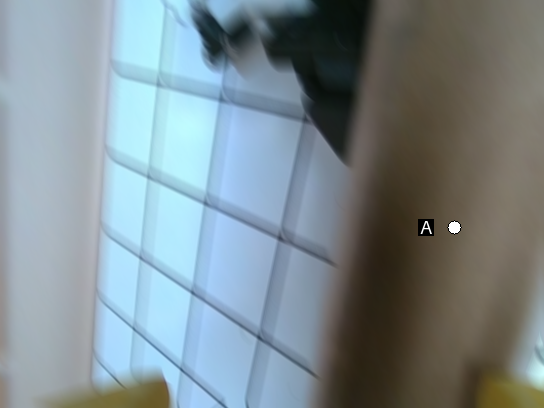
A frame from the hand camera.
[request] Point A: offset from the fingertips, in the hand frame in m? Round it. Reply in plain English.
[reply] 0.03 metres to the right, 0.03 metres up and 0.02 metres forward in the gripper frame.
